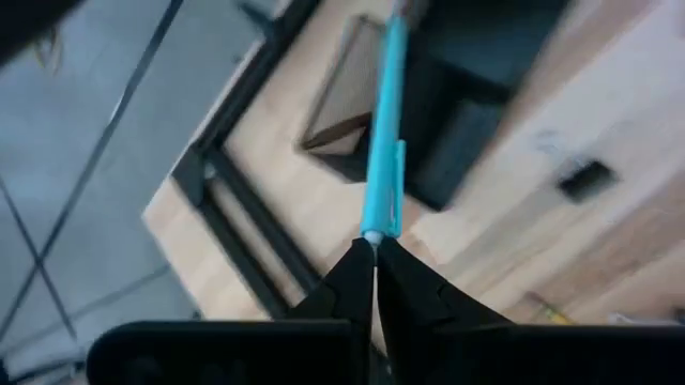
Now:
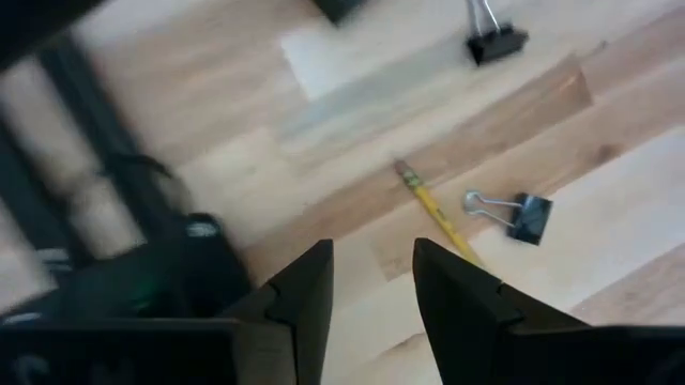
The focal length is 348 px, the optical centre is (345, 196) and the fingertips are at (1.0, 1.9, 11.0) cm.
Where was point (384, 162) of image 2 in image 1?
[516, 297]
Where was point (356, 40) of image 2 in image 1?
[464, 211]
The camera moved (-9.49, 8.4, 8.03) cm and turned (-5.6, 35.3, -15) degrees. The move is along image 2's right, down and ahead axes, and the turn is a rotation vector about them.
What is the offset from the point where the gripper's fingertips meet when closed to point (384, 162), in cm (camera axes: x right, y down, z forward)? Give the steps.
Match in image 1: (516, 297)
Lens distortion: small
Without the rotation = (516, 297) rotated by (5.6, -35.3, 15) degrees = (266, 264)
Shift in x = 266 − 384 = -118 px
Pixels from centre = 266 − 345 = -79 px
Depth = (focal length × move right − pixels from centre × move ahead) / shift = (348 × (-9.49) − (-79) × 8.03) / (-118) = (-3302.52 − (-634.37)) / (-118) = -2668.15 / (-118) = 22.6 cm
Right of the camera = (x − centre x) × depth / focal length = (384 − 345) × 22.6 / 348 = 2.5 cm
Down from the camera = (y − centre y) × depth / focal length = (162 − 196) × 22.6 / 348 = -2.2 cm
Offset = (right, down, depth) − fingertips = (2.5, -2.2, 22.6) − (1.0, 1.9, 11.0) = (1.5, -4.1, 11.6) cm
Between the fingers? no
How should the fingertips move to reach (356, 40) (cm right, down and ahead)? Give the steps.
Match in image 1: (464, 211)
Lens distortion: small
Without the rotation = (464, 211) rotated by (5.6, -35.3, 15) degrees = (241, 178)
Shift in y = 178 − 40 = 138 px
Pixels from centre = 178 − 196 = -18 px
Depth = (focal length × move down − pixels from centre × move ahead) / shift = (348 × 8.4 − (-18) × 8.03) / 138 = (2923.2 − (-144.54)) / 138 = 3067.74 / 138 = 22.2 cm
Right of the camera = (x − centre x) × depth / focal length = (356 − 345) × 22.2 / 348 = 0.7 cm
Down from the camera = (y − centre y) × depth / focal length = (40 − 196) × 22.2 / 348 = -10.0 cm
Offset = (right, down, depth) − fingertips = (0.7, -10.0, 22.2) − (1.0, 1.9, 11.0) = (-0.3, -11.9, 11.2) cm
Between the fingers? no
